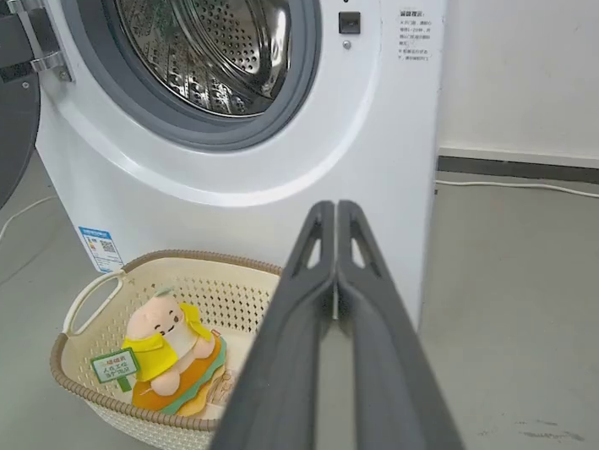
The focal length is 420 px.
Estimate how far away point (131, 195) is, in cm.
64.3
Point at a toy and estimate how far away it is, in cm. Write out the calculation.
Position in the image: (179, 352)
Edges: (126, 331), (213, 382)
Size in pixels = √((213 − 126)² + (382 − 331)²) = 101 px
Real size ≈ 13.9 cm
Distance = focal length × real size / size in pixels = 420 × 13.9 / 101 = 57.8 cm
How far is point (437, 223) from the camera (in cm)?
90.7
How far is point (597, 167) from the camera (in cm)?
94.0
